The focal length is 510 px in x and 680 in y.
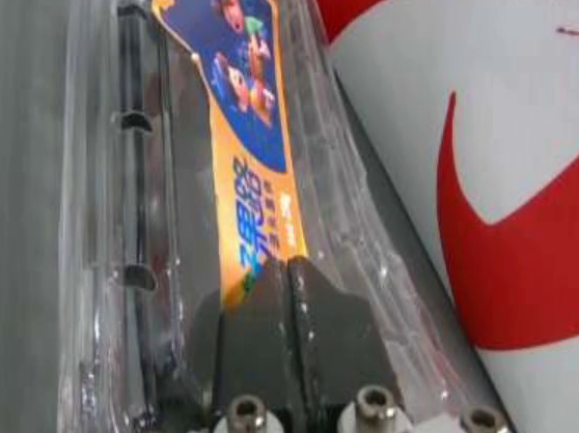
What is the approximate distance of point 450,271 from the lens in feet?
0.864

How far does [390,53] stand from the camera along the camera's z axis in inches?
11.51

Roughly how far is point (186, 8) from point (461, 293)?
0.551 feet

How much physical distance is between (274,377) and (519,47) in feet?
0.584

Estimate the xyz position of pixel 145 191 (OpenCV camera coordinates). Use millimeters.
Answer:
(-43, -5, 148)

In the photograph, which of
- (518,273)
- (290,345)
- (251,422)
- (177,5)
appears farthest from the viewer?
(518,273)

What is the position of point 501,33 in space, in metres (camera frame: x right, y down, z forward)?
(0.094, -0.061, 0.237)

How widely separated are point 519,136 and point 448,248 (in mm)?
55

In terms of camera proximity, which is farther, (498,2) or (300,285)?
(498,2)

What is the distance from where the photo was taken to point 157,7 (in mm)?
176

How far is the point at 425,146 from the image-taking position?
27.1 centimetres

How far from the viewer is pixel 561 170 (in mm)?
216

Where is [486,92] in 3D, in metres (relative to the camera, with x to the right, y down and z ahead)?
(0.089, -0.042, 0.242)

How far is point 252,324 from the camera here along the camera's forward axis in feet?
0.404

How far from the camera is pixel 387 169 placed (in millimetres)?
299

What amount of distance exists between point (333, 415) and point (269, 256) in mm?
54

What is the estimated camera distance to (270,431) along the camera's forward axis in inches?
3.90

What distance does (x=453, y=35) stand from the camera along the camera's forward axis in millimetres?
257

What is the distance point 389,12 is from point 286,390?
22.4cm

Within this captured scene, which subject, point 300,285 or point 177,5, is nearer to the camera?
point 300,285

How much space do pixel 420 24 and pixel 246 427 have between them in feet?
0.730

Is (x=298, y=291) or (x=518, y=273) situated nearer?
(x=298, y=291)

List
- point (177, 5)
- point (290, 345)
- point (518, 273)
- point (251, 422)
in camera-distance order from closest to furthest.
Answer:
point (251, 422), point (290, 345), point (177, 5), point (518, 273)
